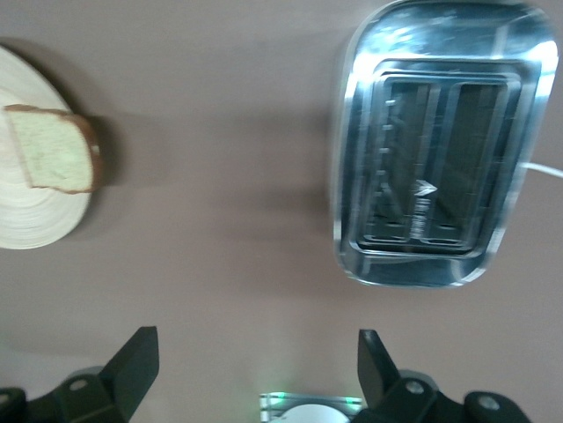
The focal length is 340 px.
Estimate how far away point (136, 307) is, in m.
0.61
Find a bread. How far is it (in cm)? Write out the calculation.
Location: (55, 140)
Edges: (45, 110), (73, 193)
Size in pixels = √((73 - 45)² + (193 - 110)²) = 88 px
Actual size ≈ 11.3 cm
Distance = focal length · actual size / size in pixels = 340 · 11.3 / 88 = 43.7 cm
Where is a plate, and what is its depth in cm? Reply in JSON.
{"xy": [38, 216], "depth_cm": 52.8}
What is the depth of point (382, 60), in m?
0.26
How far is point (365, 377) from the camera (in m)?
0.14
